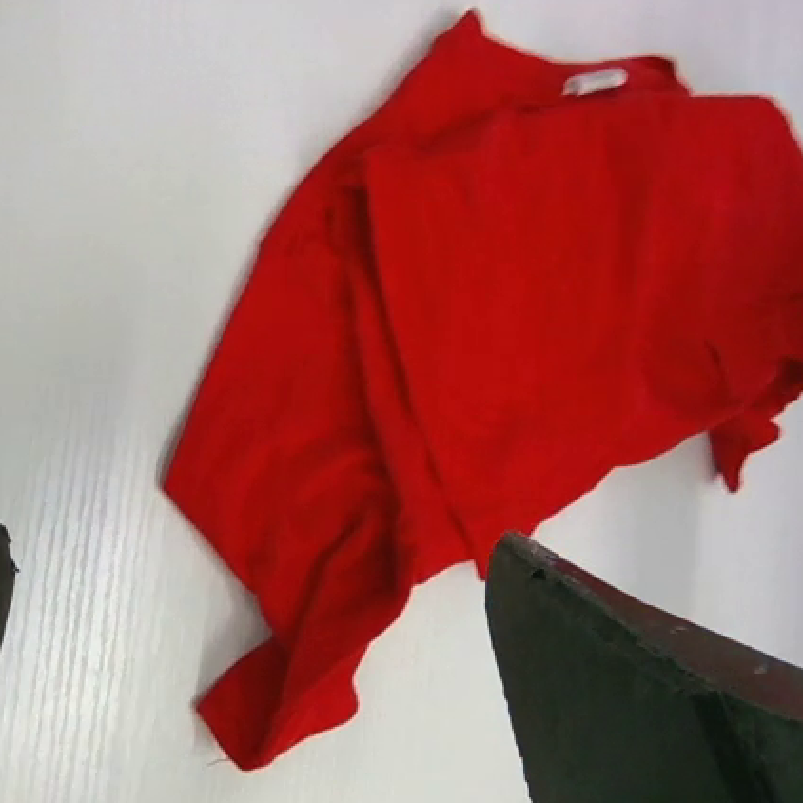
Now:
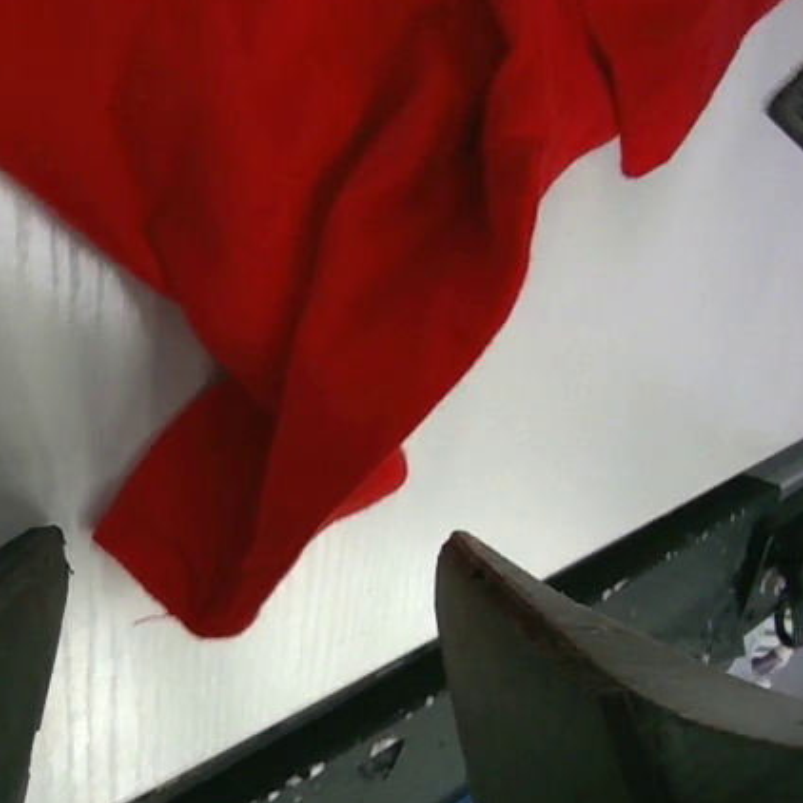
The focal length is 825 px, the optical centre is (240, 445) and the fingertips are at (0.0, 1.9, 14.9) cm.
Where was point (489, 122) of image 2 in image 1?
[396, 536]
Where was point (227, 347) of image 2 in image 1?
[275, 622]
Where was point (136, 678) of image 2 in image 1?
out of view
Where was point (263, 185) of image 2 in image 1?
[300, 552]
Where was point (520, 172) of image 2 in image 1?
[408, 560]
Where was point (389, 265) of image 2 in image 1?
[351, 593]
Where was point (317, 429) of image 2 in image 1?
[314, 657]
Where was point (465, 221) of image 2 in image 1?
[387, 585]
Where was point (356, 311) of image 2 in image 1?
[336, 610]
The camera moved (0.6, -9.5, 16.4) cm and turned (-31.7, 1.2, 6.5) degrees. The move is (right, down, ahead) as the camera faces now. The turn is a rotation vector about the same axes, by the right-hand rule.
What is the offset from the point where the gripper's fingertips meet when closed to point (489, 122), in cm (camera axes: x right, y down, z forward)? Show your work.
In image 1: (396, 536)
Lens distortion: small
Corrected for the turn = (396, 536) rotated by (31.7, -1.2, -6.5) degrees = (375, 34)
Parallax in x = 375 - 489 = -114 px
Pixels from centre = 375 - 240 = 135 px
Depth = (focal length * move right - pixels from centre * move ahead) / parallax = (825 * 0.6 - 135 * 16.4) / (-114) = (495 - 2214) / (-114) = -1719 / (-114) = 15.1 cm
Right of the camera = (x - centre x) * depth / focal length = (489 - 240) * 15.1 / 825 = 4.6 cm
Down from the camera = (y - centre y) * depth / focal length = (122 - 445) * 15.1 / 825 = -5.9 cm
From the fingertips = (right, down, depth) - fingertips = (4.6, -5.9, 15.1) - (0.0, 1.9, 14.9) = (4.6, -7.8, 0.2) cm
Would closing now pinch that exact spot? no
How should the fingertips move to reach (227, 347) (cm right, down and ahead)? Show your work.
In image 1: (275, 622)
Lens distortion: small
Corrected for the turn = (275, 622) rotated by (31.7, -1.2, -6.5) degrees = (252, 148)
Parallax in y = 148 - 347 = -199 px
Pixels from centre = 148 - 445 = -297 px
Depth = (focal length * move down - pixels from centre * move ahead) / parallax = (825 * (-9.5) - (-297) * 16.4) / (-199) = (-7837.5 - (-4870.8)) / (-199) = -2966.7 / (-199) = 14.9 cm
Right of the camera = (x - centre x) * depth / focal length = (227 - 240) * 14.9 / 825 = -0.2 cm
Down from the camera = (y - centre y) * depth / focal length = (347 - 445) * 14.9 / 825 = -1.8 cm
From the fingertips = (right, down, depth) - fingertips = (-0.2, -1.8, 14.9) - (0.0, 1.9, 14.9) = (-0.2, -3.7, 0.0) cm
Would closing now pinch that exact spot? no
